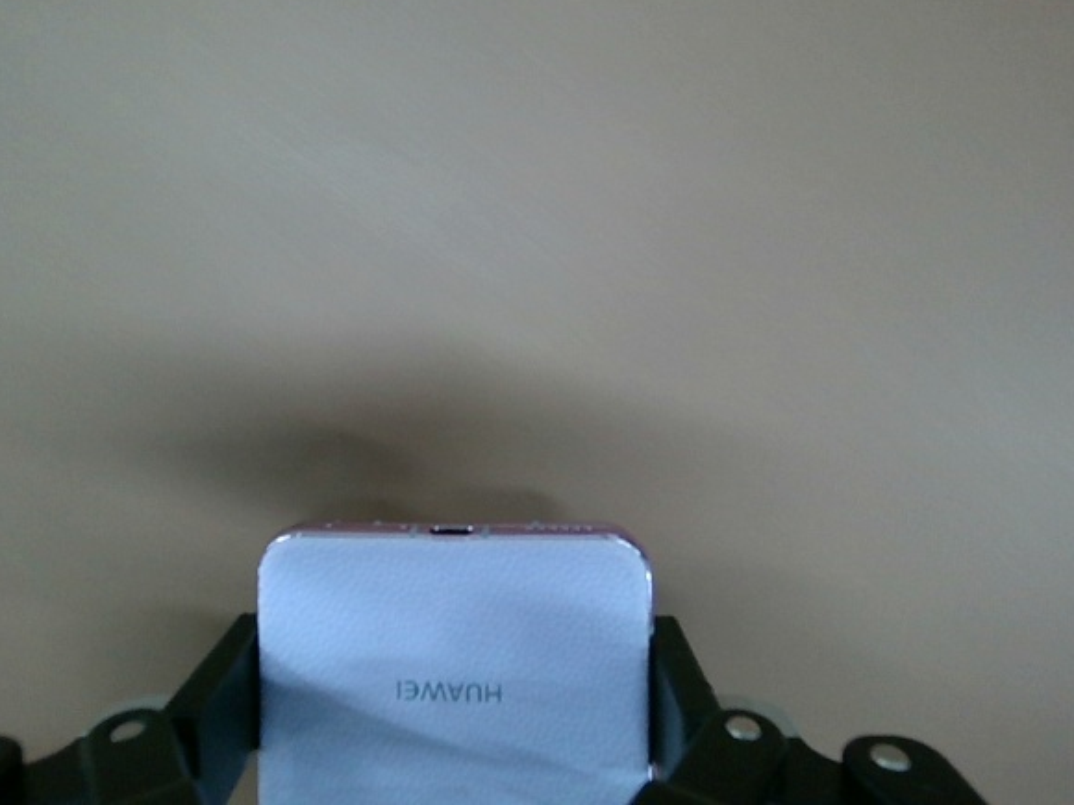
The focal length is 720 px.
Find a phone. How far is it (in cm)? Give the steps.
Location: (449, 661)
Edge pixels: (262, 663), (647, 663)
Size in pixels = 647 − 262 = 385 px
Physical size ≈ 7.3 cm
Distance from the camera = focal length × physical size ÷ size in pixels = 720 × 7.3 ÷ 385 = 13.7 cm
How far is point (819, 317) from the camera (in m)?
0.197
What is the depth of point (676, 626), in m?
0.144
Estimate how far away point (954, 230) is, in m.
0.199
